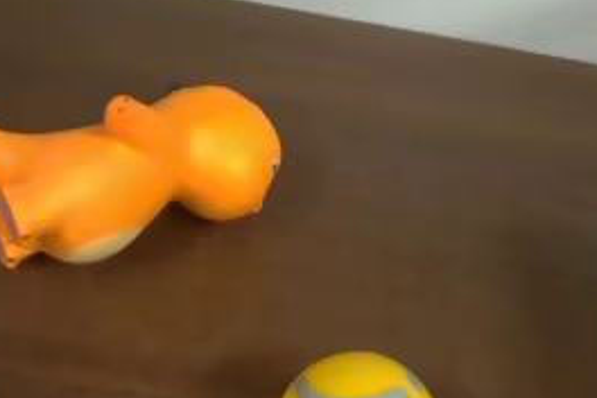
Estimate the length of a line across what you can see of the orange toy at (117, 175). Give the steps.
Physical span ≈ 6.9 cm
Edge pixels: (111, 99), (124, 245)
Span in pixels = √((124 − 111)² + (245 − 99)²) = 147 px
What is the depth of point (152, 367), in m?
0.295
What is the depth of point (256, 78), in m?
0.514
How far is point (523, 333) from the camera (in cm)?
34.5
